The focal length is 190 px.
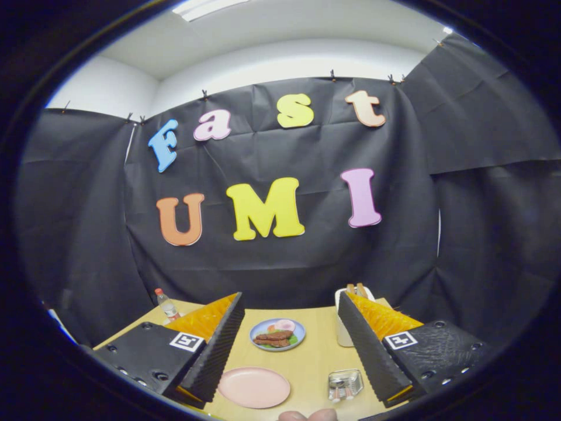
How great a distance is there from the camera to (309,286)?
83.4 centimetres

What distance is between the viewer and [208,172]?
0.911 m

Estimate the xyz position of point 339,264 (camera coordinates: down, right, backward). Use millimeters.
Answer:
(292, 277, -823)

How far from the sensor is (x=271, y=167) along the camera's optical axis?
34.82 inches

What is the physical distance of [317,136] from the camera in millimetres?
856

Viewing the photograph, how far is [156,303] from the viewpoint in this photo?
0.915 metres

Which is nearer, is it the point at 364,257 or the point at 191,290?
the point at 364,257

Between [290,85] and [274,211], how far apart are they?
0.843 meters

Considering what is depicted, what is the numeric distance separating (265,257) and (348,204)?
1.581ft

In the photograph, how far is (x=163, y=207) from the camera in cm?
92.2

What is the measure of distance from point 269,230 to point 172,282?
716 millimetres

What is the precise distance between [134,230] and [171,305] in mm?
674

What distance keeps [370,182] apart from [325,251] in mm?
428

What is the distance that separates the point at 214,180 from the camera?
2.977 feet

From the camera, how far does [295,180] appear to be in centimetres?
87.4

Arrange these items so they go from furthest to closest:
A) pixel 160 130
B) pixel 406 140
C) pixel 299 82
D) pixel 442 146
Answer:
1. pixel 160 130
2. pixel 299 82
3. pixel 406 140
4. pixel 442 146

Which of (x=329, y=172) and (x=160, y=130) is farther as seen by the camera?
(x=160, y=130)

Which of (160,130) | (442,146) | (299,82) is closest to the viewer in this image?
(442,146)

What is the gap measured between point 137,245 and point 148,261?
0.133m

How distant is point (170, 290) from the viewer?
3.000 ft

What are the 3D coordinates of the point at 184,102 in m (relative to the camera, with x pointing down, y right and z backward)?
(-0.857, -0.676, -0.956)

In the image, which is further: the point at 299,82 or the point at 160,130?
the point at 160,130

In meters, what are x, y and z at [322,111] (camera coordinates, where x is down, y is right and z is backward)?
(-0.599, 0.211, -0.848)
